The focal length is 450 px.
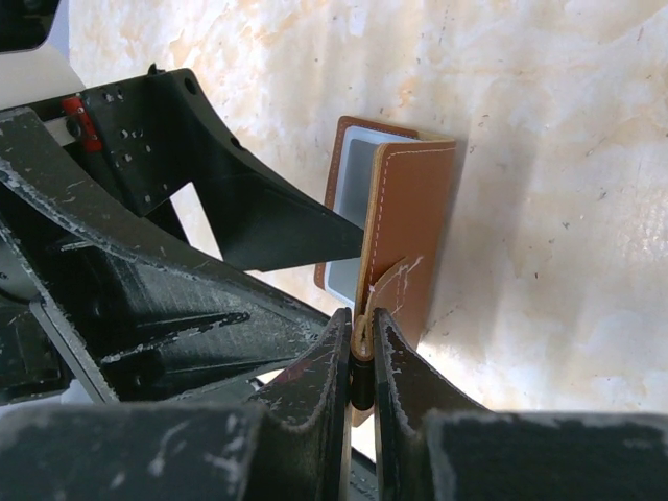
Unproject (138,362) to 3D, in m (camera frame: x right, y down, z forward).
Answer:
(-0.068, 0.039, 0.163)

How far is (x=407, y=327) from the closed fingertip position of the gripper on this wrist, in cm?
6.6

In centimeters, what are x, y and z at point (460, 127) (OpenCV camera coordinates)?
(5.9, -5.7, 20.6)

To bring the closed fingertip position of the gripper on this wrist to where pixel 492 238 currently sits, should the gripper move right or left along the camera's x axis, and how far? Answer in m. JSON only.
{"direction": "right", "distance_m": 0.061}

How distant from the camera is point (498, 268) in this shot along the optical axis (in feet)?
0.645

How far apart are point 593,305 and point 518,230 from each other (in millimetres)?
43

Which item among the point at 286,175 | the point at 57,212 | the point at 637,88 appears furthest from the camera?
the point at 286,175

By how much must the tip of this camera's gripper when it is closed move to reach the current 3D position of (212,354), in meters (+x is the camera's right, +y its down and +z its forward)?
(-0.052, 0.015, 0.013)

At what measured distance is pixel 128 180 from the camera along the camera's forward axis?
7.31 inches

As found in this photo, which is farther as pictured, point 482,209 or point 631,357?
point 482,209

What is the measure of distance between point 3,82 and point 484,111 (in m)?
0.184

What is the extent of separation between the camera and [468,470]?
3.0 cm

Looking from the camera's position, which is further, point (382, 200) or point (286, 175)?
point (286, 175)

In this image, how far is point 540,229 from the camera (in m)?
0.181

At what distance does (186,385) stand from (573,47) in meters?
0.192

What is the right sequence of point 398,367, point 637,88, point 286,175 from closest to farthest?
point 398,367
point 637,88
point 286,175

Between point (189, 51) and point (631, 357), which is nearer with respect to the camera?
point (631, 357)

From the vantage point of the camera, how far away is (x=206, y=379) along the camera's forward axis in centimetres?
16.2

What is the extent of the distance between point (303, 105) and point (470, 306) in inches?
6.48

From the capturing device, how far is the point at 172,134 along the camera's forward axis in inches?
8.28

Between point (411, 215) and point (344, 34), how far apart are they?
145mm

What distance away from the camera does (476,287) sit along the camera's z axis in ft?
0.673

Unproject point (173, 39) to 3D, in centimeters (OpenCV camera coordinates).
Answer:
(-14.0, -18.6, 41.1)

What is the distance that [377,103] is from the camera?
0.242 metres

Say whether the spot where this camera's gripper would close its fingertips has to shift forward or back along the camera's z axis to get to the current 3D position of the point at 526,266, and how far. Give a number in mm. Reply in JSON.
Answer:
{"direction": "forward", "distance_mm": 38}

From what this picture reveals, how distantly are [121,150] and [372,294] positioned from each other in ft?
0.379

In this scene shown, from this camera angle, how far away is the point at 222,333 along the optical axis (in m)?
0.156
